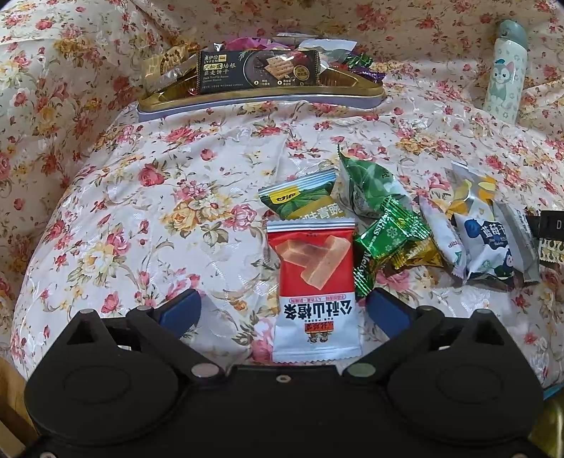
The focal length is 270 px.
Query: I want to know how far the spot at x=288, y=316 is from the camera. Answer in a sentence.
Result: The range from the camera to the spot at x=288, y=316 is 13.2 centimetres.
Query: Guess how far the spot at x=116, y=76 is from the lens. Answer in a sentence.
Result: The spot at x=116, y=76 lies at roughly 26.9 centimetres from the camera.
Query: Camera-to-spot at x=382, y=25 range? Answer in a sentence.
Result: The camera's distance to the spot at x=382, y=25 comes out to 30.7 centimetres.
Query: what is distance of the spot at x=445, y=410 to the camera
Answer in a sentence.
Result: Along the camera's viewing axis, the spot at x=445, y=410 is 3.9 centimetres out.
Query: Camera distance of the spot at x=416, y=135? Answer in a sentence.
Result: In this image, the depth of the spot at x=416, y=135 is roughly 25.0 centimetres.
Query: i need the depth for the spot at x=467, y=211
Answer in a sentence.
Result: Along the camera's viewing axis, the spot at x=467, y=211 is 17.6 centimetres out.
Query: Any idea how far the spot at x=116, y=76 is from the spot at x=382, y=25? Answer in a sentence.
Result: Taking depth into account, the spot at x=116, y=76 and the spot at x=382, y=25 are 41.0 centimetres apart.
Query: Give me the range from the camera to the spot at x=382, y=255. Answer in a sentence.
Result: The spot at x=382, y=255 has a depth from the camera of 13.7 centimetres.
